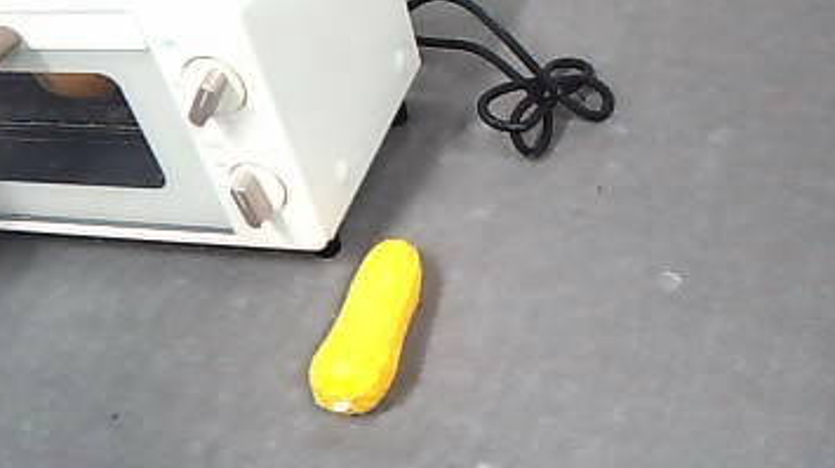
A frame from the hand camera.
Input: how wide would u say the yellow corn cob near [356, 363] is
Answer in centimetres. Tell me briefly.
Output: The yellow corn cob near [356, 363]: about 4.3 cm.
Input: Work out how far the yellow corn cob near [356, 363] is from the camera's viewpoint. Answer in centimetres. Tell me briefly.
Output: About 58.8 cm from the camera.
